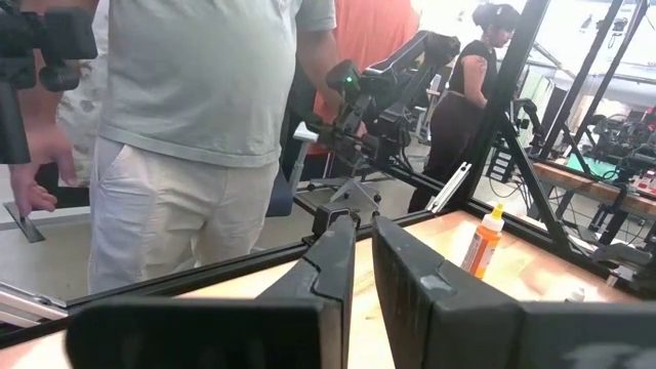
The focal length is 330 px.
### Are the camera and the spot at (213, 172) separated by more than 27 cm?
Yes.

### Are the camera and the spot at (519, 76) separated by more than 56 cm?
Yes.

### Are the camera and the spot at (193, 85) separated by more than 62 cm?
No.

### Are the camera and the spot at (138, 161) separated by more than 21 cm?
Yes.

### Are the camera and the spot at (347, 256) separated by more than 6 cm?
Yes.

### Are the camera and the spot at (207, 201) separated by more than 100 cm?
No.

